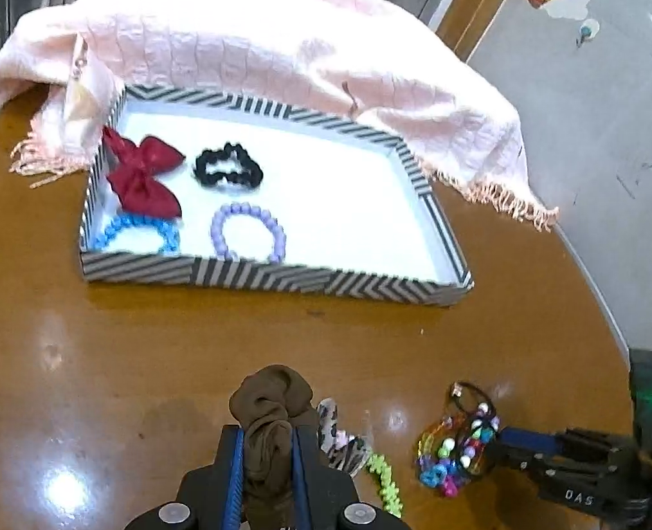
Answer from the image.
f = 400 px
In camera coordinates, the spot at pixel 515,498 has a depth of 10.8 in.
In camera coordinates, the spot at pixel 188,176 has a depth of 13.4 in.
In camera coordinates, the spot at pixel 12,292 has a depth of 8.4 in.
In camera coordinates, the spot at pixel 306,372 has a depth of 10.7 in.
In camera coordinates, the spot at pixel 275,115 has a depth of 16.6 in.
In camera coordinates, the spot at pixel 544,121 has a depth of 26.2 in.
